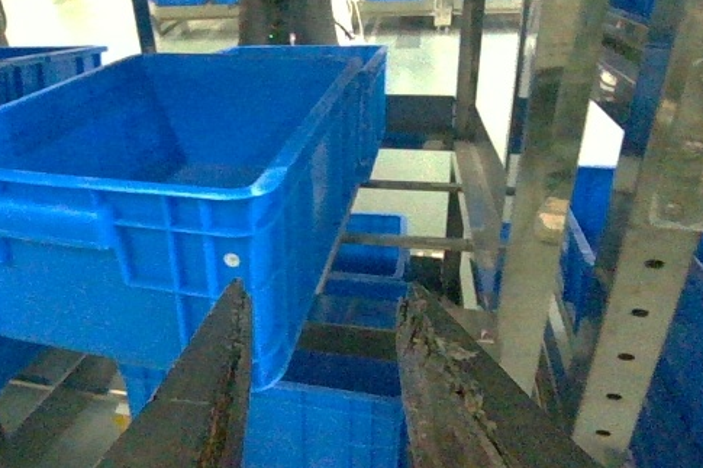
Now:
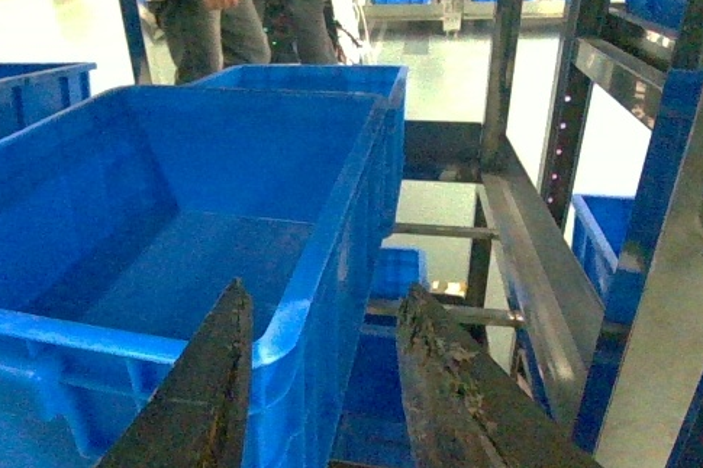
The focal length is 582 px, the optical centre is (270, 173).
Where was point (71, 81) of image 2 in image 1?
[86, 61]
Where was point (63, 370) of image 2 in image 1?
[115, 216]
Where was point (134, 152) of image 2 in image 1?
[148, 111]
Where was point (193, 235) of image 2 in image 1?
[198, 179]
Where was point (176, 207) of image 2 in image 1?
[183, 159]
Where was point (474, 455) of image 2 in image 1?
on the gripper
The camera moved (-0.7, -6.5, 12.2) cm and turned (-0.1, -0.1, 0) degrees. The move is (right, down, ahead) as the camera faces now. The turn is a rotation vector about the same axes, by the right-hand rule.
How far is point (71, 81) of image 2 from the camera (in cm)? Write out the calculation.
In image 1: (86, 61)
Lens distortion: small
Without the rotation = (86, 61) rotated by (0.1, 0.1, 0) degrees = (87, 60)
Parallax in y = 60 − 81 = -21 px
Pixels from centre = 60 − 173 = -113 px
Depth = (focal length × move down − pixels from centre × move ahead) ÷ parallax = (582 × (-6.5) − (-113) × 12.2) ÷ (-21) = (-3783 − (-1378.6)) ÷ (-21) = -2404.4 ÷ (-21) = 114.5 cm
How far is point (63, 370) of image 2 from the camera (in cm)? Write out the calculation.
In image 1: (115, 216)
Lens distortion: small
Without the rotation = (115, 216) rotated by (0.1, 0.1, 0) degrees = (116, 215)
Parallax in y = 215 − 370 = -155 px
Pixels from centre = 215 − 173 = 42 px
Depth = (focal length × move down − pixels from centre × move ahead) ÷ parallax = (582 × (-6.5) − 42 × 12.2) ÷ (-155) = (-3783 − 512.4) ÷ (-155) = -4295.4 ÷ (-155) = 27.7 cm
